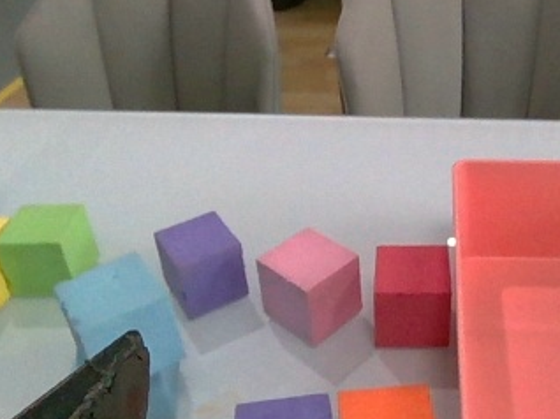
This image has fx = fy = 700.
- Where along the depth axis is pixel (222, 349), counting from the camera? Measure in millimeters.
- It's roughly 585 mm from the lens.
- Where along the depth axis is pixel (217, 32), counting from the camera? Measure in millimeters.
- It's roughly 1186 mm from the lens.
- Where along the depth axis is pixel (478, 187), counting from the camera? Measure in millimeters.
- It's roughly 598 mm from the lens.
- Where along the depth axis is pixel (423, 418), counting from the camera? Measure in millimeters.
- It's roughly 421 mm from the lens.
